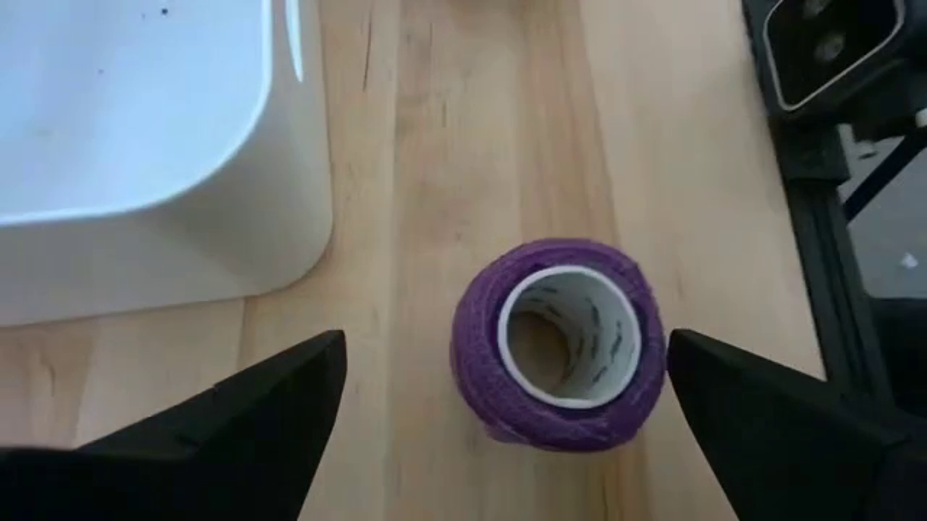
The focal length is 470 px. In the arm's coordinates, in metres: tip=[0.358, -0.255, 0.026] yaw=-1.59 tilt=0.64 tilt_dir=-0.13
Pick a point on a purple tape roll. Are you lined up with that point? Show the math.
Purple tape roll: pixel (558, 340)
Spot straight below the gripper: (510, 347)
Offset right in the picture ≈ 0.022 m
Offset up in the picture ≈ 0.006 m
Picture right, in the arm's axes = (cos(yaw), sin(yaw)) = (cos(-1.59), sin(-1.59)) = (-0.019, -1.000)
Picture up, in the arm's axes = (-sin(yaw), cos(yaw)) = (1.000, -0.019)
Move = offset right × picture right + offset up × picture up = 0.022 × (-0.019, -1.000) + 0.006 × (1.000, -0.019) = (0.006, -0.022) m
Target = tip + move = (0.358, -0.255) + (0.006, -0.022) = (0.364, -0.277) m
Distance to move = √(0.006² + (-0.022)²) = 0.023 m
Lined up (within 0.02 m)? 0.023 ≥ 0.02, so no
